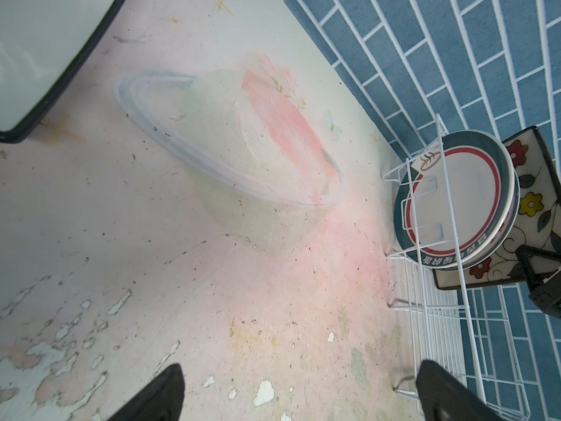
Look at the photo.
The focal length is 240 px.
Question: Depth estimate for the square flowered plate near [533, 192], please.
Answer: 33.6 cm

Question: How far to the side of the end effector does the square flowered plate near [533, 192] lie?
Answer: 32.5 cm to the right

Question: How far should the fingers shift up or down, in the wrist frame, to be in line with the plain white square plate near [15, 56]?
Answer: 10.9 cm up

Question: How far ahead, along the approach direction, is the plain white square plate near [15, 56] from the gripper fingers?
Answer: 10.4 cm

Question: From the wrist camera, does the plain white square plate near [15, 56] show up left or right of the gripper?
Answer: left

